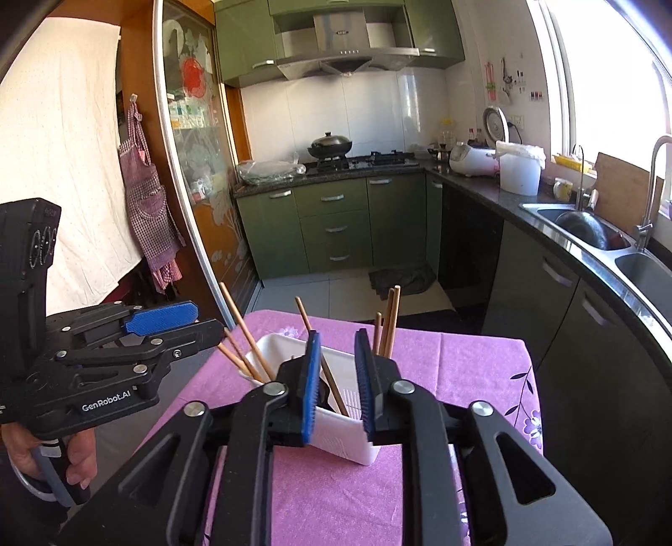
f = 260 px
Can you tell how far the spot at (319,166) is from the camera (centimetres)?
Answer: That's 175.2cm.
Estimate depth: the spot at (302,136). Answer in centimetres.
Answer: Close to 186.4cm.
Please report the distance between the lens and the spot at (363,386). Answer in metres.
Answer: The camera is 0.086m from the spot at (363,386).
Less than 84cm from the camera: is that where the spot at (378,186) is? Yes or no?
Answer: no
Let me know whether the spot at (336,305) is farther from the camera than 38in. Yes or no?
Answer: yes
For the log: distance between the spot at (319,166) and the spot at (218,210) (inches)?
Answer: Roughly 31.0in in a straight line.
